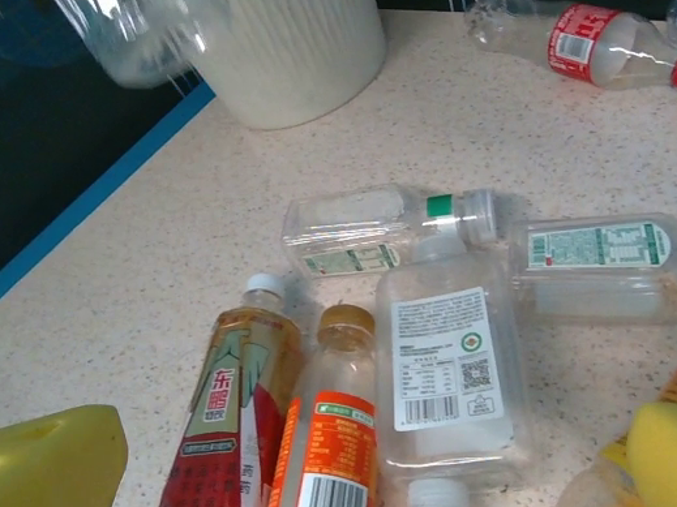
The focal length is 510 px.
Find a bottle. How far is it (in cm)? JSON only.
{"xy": [607, 47], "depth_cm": 42.5}
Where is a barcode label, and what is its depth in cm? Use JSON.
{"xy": [331, 502], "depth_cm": 25.9}
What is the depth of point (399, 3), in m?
0.679
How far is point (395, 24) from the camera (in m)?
0.666
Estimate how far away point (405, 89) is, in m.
0.566
